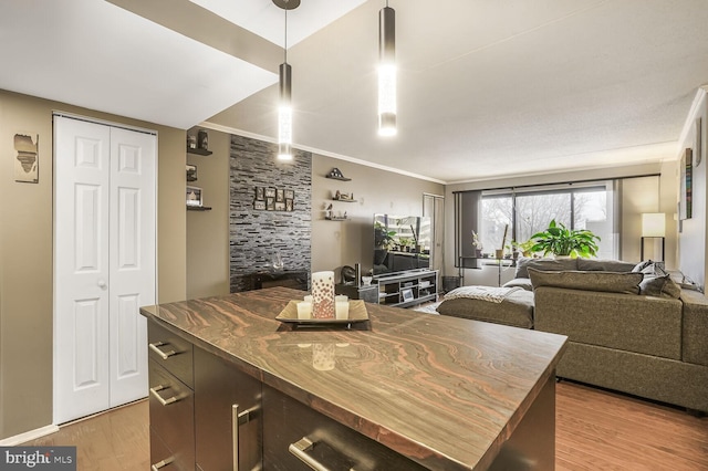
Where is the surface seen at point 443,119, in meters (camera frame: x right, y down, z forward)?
(0.89, -1.16, 3.38)

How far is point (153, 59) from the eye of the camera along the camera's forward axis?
65.6 inches

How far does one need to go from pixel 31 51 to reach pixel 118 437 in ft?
7.26

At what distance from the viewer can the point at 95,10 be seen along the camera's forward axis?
4.34ft

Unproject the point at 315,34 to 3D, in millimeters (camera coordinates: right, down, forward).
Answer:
(-223, -1173, 1967)

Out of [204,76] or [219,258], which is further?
[219,258]

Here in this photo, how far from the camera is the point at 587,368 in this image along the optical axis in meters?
2.68

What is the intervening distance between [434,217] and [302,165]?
11.7 feet

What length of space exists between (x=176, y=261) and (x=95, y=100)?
4.16 ft

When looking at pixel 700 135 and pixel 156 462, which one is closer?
pixel 156 462

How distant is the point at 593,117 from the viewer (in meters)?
3.35

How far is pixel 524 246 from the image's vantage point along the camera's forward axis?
606 cm

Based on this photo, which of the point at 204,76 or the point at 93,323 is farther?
the point at 93,323

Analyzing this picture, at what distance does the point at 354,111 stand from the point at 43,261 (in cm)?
260

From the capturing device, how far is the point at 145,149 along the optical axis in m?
2.60

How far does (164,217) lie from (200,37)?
1.62 meters

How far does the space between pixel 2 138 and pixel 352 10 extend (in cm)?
223

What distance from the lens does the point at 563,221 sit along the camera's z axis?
20.1 ft

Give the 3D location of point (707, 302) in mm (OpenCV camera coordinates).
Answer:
(2417, 458, 2303)

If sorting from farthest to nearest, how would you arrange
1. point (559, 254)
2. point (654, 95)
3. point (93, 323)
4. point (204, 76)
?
1. point (559, 254)
2. point (654, 95)
3. point (93, 323)
4. point (204, 76)

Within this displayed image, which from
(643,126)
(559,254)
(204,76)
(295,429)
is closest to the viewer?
(295,429)

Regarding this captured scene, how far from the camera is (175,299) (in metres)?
2.78

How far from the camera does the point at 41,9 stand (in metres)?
1.31
